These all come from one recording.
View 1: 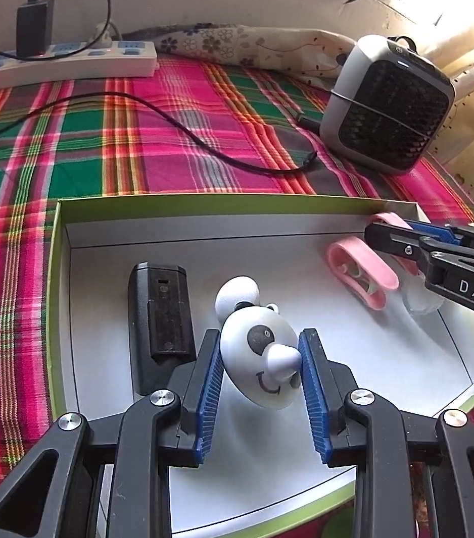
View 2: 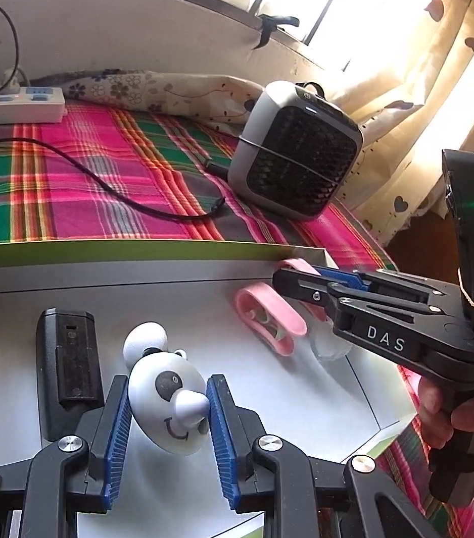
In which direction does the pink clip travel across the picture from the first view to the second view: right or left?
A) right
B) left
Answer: B
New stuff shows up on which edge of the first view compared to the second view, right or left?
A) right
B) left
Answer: B
